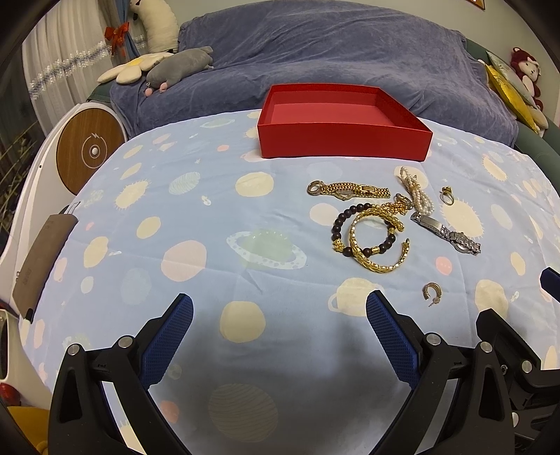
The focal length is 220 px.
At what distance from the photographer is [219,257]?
0.611ft

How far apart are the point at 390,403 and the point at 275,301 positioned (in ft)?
0.380

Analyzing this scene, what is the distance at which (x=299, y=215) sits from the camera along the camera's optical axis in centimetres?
20.9

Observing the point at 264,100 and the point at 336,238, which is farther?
the point at 264,100

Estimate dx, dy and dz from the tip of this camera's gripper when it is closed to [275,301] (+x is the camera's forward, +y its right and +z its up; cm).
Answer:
(2.6, -0.4, -1.5)

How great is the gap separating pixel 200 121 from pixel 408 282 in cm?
48.8

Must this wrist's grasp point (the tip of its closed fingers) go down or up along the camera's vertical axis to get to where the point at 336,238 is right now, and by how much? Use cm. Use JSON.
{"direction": "up", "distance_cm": 3.2}

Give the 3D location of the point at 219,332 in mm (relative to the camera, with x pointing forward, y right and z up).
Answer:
(144, -45, -72)

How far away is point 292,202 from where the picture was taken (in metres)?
0.221

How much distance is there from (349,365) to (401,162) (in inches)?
10.34

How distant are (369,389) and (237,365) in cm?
9.2

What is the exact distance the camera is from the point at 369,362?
12.1cm

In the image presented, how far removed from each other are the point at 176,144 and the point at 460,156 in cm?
51.2

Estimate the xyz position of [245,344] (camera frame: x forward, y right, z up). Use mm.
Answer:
(138, -25, -77)

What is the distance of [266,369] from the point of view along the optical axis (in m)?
0.125

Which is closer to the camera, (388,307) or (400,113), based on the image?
(388,307)

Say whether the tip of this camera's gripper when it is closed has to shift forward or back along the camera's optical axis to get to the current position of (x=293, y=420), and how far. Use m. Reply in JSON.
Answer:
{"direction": "back", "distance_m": 0.030}

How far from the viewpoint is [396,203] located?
0.206 meters

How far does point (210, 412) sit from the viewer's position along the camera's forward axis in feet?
0.344

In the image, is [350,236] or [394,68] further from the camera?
[394,68]

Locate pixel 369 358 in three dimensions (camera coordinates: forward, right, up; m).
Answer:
(0.122, 0.061, -0.085)

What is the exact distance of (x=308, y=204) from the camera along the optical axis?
0.218m

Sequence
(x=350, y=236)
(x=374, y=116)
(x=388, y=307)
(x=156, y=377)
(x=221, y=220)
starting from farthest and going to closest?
1. (x=374, y=116)
2. (x=221, y=220)
3. (x=350, y=236)
4. (x=388, y=307)
5. (x=156, y=377)

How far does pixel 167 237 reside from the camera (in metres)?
0.206

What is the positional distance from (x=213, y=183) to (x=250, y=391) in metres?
0.228

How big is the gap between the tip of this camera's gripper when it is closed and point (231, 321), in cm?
5.0

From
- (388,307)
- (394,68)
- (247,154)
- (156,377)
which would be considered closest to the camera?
(156,377)
